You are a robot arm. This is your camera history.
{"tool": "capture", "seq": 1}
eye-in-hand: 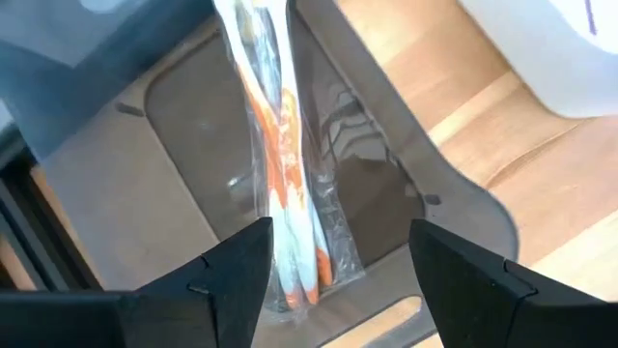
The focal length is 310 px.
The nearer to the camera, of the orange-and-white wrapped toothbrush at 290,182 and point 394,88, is the orange-and-white wrapped toothbrush at 290,182.
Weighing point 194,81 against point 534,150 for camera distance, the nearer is point 534,150.
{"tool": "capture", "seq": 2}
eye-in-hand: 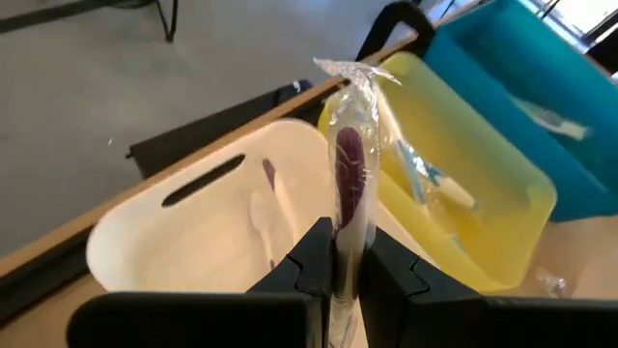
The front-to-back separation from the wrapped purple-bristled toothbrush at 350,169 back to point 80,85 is one hundred seven centimetres.
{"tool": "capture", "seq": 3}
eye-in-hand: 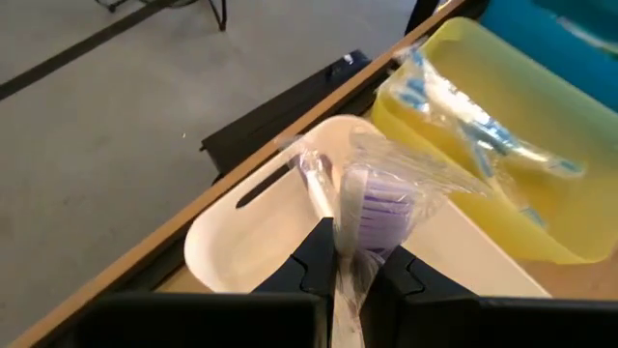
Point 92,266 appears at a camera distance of one hundred one centimetres.
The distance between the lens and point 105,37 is one hundred thirty-four centimetres.
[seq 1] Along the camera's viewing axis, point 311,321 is nineteen centimetres out.
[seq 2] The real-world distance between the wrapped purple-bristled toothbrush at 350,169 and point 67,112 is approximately one hundred thirty-five centimetres.
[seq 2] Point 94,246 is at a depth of fourteen centimetres.
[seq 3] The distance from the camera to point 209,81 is one hundred thirty centimetres.
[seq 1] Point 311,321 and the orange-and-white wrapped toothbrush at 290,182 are nine centimetres apart.
